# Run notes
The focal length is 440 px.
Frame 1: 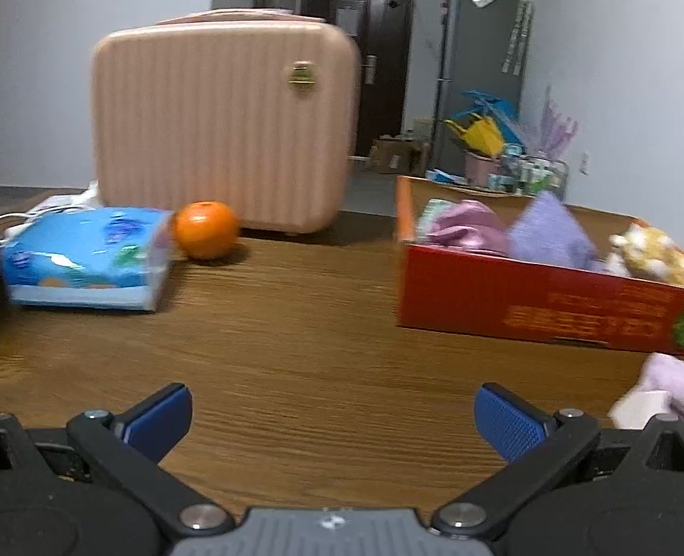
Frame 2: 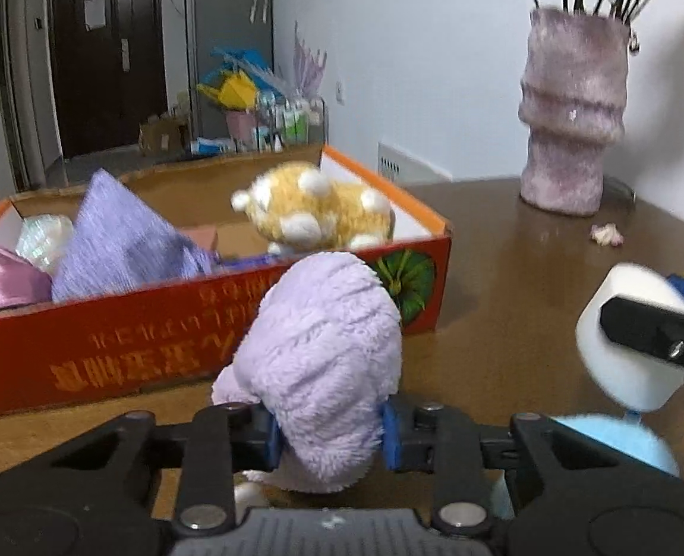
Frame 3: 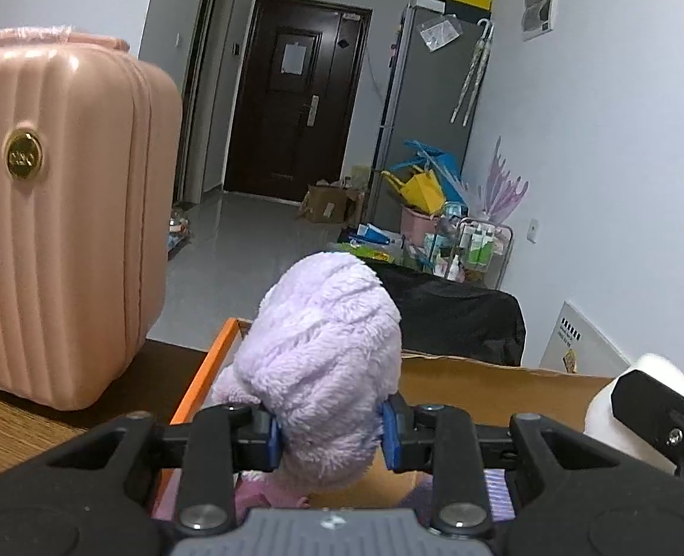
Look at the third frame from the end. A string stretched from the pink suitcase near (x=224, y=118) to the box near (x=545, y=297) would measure 347 mm.
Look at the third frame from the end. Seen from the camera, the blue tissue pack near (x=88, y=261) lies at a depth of 301 mm.
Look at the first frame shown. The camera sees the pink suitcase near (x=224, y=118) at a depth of 426 mm.
